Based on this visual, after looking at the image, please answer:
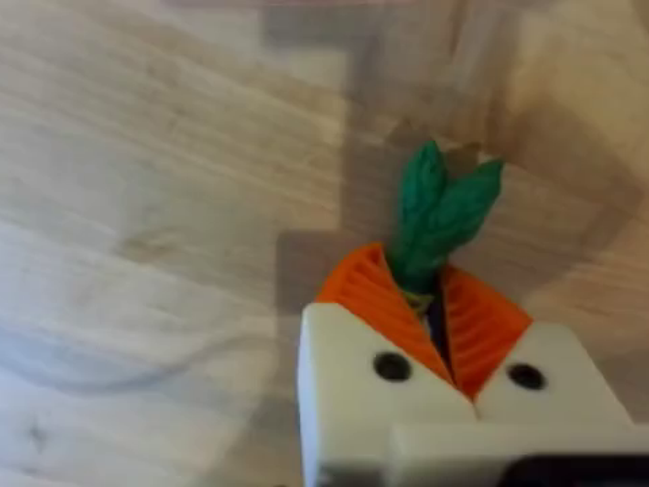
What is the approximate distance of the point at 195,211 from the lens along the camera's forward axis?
19.0cm

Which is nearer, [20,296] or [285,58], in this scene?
[285,58]

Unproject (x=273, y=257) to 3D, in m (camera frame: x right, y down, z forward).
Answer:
(-0.021, 0.006, 0.201)

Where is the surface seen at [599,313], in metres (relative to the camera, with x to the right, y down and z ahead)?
(0.121, 0.031, 0.228)

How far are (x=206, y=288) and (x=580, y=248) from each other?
15.7 cm

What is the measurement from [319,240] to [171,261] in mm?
62

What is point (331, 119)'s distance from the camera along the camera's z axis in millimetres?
182

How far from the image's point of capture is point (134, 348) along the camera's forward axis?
21.3cm

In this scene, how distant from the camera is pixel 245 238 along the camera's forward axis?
19.7cm

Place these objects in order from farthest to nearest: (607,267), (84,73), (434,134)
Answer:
(607,267) → (434,134) → (84,73)

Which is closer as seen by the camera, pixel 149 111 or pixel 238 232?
pixel 149 111

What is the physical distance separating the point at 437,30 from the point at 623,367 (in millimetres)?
179

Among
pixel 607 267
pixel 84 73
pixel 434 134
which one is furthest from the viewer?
pixel 607 267

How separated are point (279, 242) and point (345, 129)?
52mm

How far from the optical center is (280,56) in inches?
6.73

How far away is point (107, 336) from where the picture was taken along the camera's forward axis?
0.686ft

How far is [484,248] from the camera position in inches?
8.24

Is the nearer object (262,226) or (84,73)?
(84,73)

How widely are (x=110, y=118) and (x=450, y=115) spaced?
12.4 cm

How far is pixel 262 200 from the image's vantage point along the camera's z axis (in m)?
0.191

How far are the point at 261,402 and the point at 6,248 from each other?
0.426 ft

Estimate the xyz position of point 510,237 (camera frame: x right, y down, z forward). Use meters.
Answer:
(0.076, -0.002, 0.208)

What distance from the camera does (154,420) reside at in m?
0.230
